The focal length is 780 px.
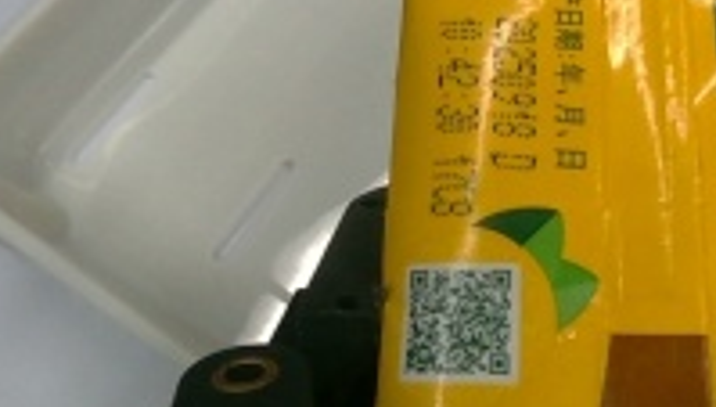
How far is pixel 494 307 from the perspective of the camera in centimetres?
7.6

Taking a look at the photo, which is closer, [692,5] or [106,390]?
[692,5]

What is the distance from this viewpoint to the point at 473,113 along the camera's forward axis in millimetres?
82

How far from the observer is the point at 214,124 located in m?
0.249

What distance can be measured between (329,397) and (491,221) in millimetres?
24

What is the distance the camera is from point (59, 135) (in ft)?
0.827

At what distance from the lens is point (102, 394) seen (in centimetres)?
22.6

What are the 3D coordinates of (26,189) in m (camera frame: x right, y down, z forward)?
(-0.093, -0.004, 0.244)

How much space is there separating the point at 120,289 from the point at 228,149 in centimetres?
5.2

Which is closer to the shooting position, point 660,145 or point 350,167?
point 660,145

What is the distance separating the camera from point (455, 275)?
7.8 centimetres

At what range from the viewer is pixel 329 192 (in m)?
0.235

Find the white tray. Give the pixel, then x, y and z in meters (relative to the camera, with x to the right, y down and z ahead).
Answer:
(278,34), at (-0.024, -0.054, 0.256)

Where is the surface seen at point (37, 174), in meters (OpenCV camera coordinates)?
(-0.092, -0.009, 0.249)

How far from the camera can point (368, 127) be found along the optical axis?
24.1 cm

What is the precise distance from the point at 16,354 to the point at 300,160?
9.3 cm

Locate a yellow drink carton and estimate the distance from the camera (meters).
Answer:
(602, 286), 0.075 meters

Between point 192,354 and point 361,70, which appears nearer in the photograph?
point 192,354

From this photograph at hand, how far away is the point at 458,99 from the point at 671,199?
0.025 metres
